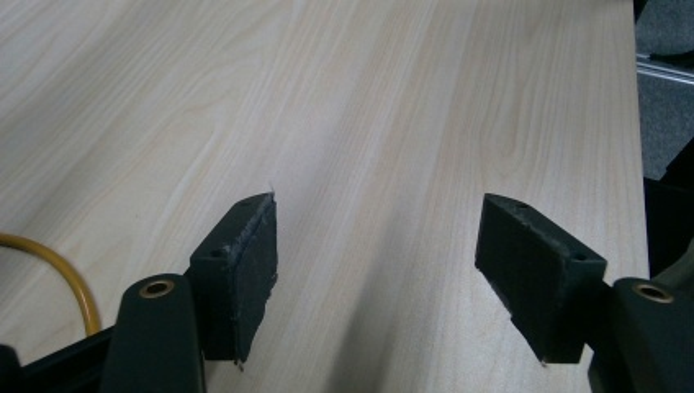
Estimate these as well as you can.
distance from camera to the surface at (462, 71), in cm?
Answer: 22.4 cm
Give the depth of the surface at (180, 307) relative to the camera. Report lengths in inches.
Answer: 2.4 in
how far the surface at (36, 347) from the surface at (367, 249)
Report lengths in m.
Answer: 0.147 m
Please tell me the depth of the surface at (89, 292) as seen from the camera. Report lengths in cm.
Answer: 15.9 cm
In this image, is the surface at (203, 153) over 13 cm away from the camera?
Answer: yes
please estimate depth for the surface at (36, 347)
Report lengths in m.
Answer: 0.149 m
